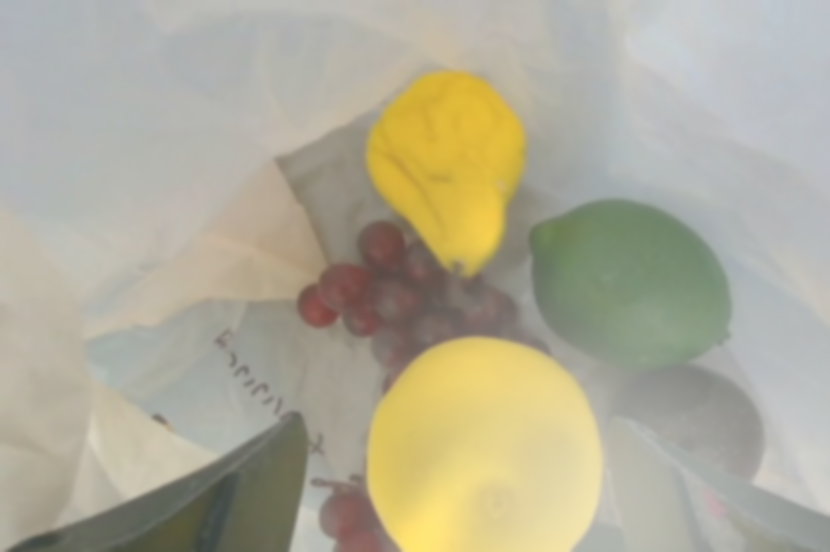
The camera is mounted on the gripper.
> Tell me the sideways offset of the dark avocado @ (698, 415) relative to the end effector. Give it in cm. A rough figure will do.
9cm right
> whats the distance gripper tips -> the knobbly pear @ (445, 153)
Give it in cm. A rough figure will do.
about 11cm
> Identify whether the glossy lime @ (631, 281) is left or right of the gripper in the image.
right
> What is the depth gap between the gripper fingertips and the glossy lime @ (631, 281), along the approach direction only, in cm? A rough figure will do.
about 8cm
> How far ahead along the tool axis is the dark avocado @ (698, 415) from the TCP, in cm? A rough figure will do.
about 4cm
